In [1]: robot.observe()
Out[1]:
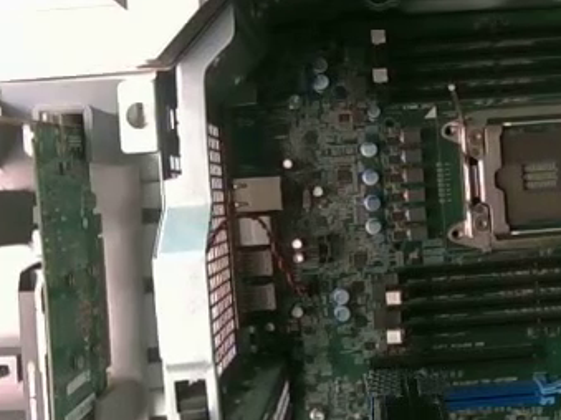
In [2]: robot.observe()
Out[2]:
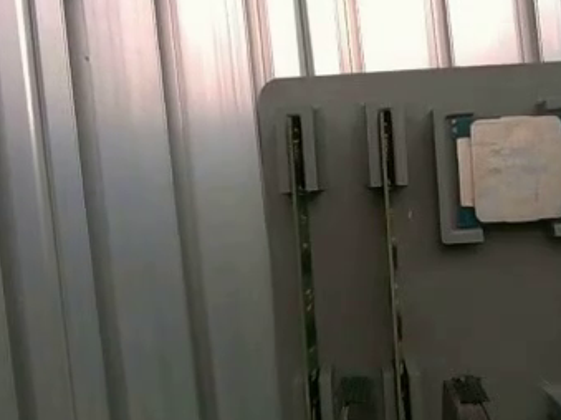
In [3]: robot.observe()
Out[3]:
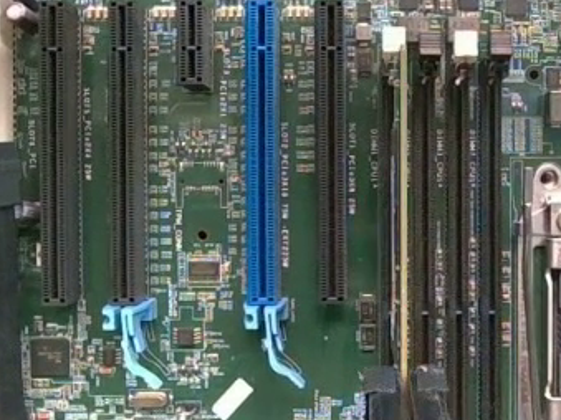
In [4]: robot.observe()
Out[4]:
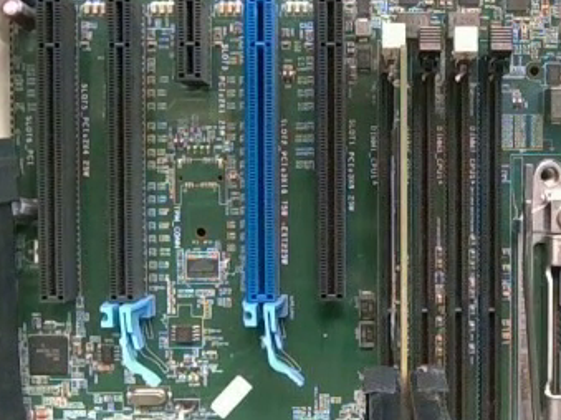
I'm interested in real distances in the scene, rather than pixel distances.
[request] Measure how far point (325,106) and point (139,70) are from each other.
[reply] Close to 5.7 cm.
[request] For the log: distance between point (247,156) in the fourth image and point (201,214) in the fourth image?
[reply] Around 2.4 cm, point to point.
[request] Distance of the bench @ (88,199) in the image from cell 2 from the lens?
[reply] I'd estimate 29.8 cm.
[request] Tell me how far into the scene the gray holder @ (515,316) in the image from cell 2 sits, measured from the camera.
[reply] The depth is 27.0 cm.
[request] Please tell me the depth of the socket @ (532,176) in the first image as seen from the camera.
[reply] The camera is 33.6 cm from the socket @ (532,176) in the first image.
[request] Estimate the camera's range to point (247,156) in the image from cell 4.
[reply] Around 19.7 cm.
